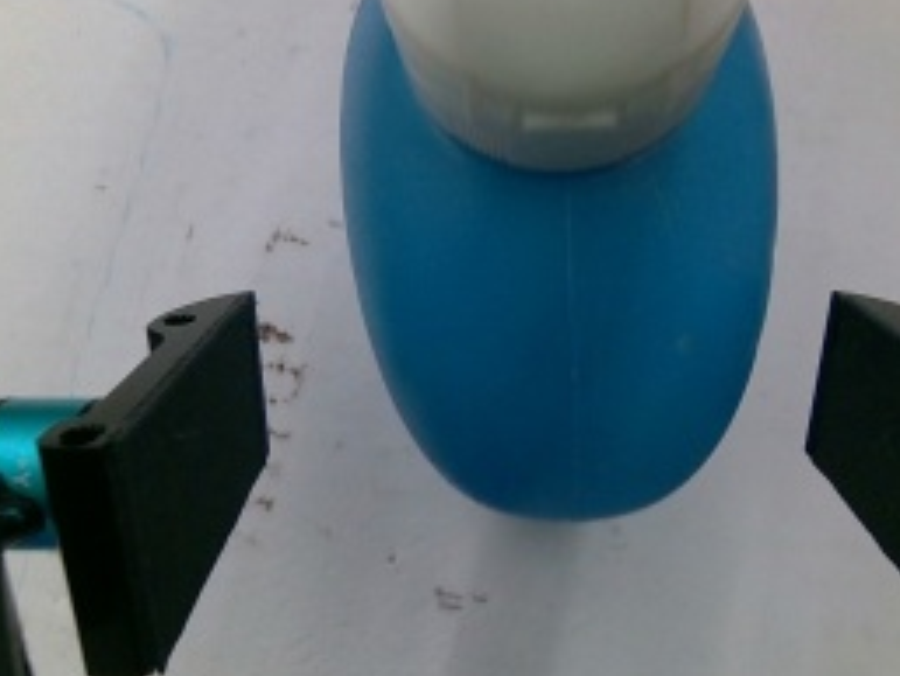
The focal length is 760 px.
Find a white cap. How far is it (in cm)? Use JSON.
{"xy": [562, 1], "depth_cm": 5.9}
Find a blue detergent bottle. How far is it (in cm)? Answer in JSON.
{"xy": [558, 148], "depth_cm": 6.9}
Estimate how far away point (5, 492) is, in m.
0.075
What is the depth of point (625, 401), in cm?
8.7
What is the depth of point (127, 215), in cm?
27.0
